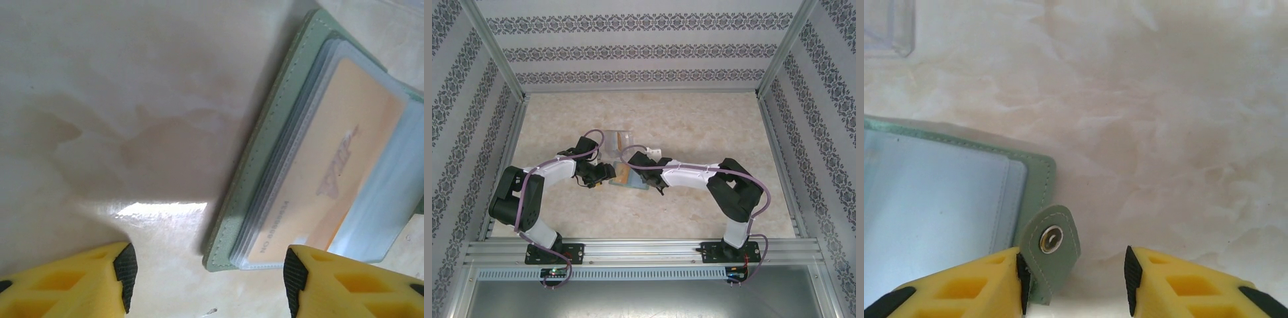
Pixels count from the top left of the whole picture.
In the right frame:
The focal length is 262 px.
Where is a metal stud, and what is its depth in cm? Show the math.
Location: (1052, 239)
Edge pixels: (1044, 252), (1058, 226)
Size in pixels = √((1058 - 1044)² + (252 - 226)²) = 30 px
True size ≈ 1.0 cm
Depth = focal length × true size / size in pixels = 262 × 1.0 / 30 = 8.7 cm
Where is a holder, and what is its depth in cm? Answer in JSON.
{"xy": [1040, 179], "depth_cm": 12.0}
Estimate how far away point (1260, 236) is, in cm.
12.5
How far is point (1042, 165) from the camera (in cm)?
12.1
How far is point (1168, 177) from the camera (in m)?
0.125
